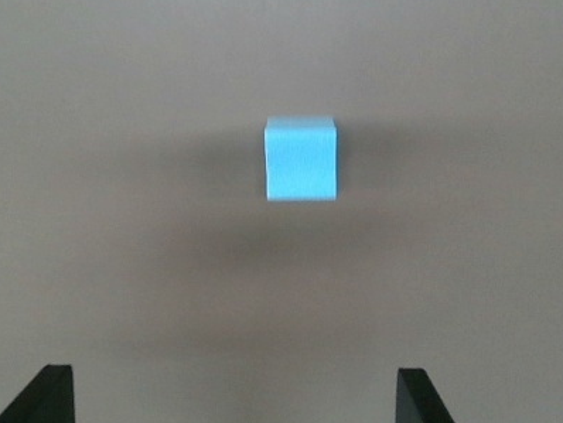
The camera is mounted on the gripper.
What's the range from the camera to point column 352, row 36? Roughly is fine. 19 in.
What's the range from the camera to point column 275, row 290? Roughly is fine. 23 in.
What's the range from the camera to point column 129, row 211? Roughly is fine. 21 in.
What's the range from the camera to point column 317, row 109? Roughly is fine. 20 in.
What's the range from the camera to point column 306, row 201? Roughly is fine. 21 in.
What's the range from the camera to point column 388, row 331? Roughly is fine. 23 in.
